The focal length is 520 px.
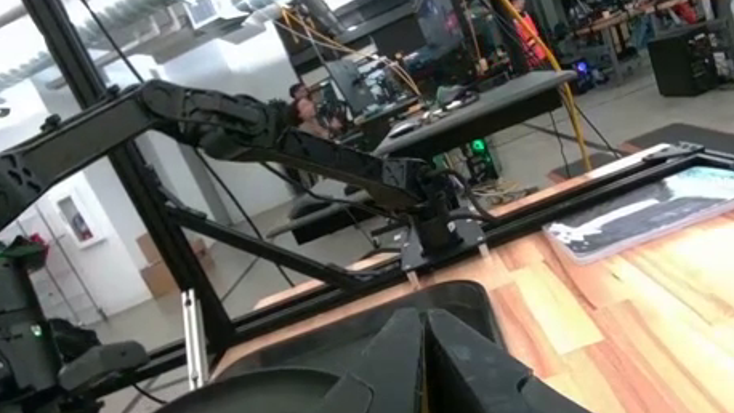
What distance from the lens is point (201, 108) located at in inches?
20.97

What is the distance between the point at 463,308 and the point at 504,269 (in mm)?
94

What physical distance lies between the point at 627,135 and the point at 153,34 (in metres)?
3.985

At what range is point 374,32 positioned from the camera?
15.084 ft

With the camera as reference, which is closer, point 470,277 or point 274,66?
point 470,277

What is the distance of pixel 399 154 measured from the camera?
3.741 feet

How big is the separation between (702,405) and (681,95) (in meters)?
4.913

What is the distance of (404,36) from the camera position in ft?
15.170

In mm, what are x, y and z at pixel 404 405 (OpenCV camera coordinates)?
(5, 25, 63)

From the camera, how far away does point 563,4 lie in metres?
4.876

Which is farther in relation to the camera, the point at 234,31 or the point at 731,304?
the point at 234,31

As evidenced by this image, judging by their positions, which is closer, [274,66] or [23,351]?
[23,351]

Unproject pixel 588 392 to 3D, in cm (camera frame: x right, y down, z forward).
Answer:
(16.3, 13.7, 36.8)

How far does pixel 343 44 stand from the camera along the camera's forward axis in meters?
4.544

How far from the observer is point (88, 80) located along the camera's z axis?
701 millimetres

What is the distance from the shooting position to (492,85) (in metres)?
1.432

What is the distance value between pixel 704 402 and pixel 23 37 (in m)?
4.715
